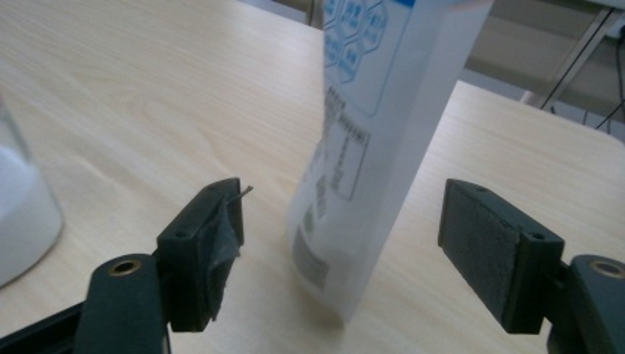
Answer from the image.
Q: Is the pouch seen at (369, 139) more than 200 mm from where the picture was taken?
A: no
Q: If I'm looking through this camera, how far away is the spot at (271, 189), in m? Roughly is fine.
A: 0.23 m
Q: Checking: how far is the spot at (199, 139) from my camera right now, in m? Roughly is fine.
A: 0.27 m
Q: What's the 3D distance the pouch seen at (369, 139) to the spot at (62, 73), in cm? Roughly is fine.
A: 36 cm
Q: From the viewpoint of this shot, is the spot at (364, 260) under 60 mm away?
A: no
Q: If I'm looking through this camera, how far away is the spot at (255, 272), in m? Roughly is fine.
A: 0.18 m
